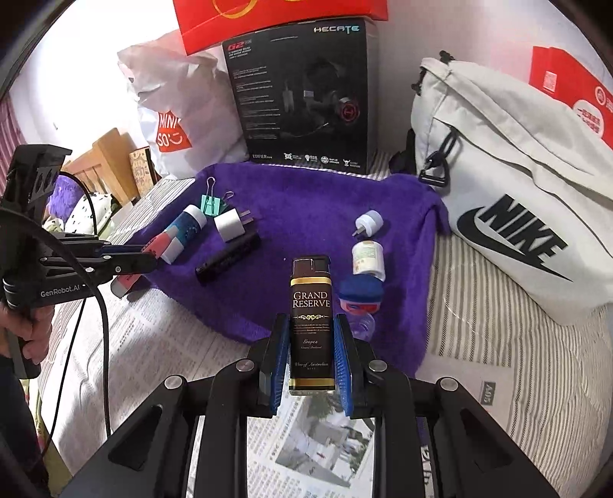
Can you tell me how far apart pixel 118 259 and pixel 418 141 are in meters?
0.316

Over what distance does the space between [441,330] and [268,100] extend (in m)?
0.362

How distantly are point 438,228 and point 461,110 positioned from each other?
0.135m

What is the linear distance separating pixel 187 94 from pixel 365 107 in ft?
0.839

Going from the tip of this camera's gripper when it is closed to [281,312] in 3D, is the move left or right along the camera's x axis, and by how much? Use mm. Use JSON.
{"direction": "left", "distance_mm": 28}

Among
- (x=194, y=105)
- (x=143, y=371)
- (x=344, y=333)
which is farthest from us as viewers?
(x=194, y=105)

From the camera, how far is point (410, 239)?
23.1 cm

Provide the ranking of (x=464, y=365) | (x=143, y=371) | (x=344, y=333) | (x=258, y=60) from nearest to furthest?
(x=344, y=333) → (x=464, y=365) → (x=143, y=371) → (x=258, y=60)

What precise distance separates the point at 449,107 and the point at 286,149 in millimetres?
255

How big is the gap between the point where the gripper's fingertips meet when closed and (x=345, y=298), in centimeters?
5.4

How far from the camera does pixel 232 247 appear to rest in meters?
0.235

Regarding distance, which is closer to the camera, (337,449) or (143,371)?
(337,449)

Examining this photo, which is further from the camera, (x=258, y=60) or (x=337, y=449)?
(x=258, y=60)

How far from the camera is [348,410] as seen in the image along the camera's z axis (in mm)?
67

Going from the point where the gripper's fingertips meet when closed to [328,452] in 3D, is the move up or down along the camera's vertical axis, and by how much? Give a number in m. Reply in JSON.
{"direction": "down", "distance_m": 0.106}

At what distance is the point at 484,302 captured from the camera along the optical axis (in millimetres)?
189

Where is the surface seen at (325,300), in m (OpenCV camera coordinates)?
(0.008, 0.021, 0.124)

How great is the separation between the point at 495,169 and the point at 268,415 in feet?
0.800

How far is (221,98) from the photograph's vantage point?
29.2cm

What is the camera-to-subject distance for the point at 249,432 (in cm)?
14.5

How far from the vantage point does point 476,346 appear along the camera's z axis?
0.164m

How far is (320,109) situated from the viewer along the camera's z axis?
274 millimetres

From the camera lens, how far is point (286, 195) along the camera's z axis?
305 millimetres

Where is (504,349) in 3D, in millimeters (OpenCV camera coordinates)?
(181, 84, 155)

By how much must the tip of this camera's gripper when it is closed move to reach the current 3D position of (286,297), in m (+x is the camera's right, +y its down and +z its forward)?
(-0.024, -0.003, 0.085)

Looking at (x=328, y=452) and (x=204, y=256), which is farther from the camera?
(x=204, y=256)

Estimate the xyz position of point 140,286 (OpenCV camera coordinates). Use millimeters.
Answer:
(-218, 33, 241)
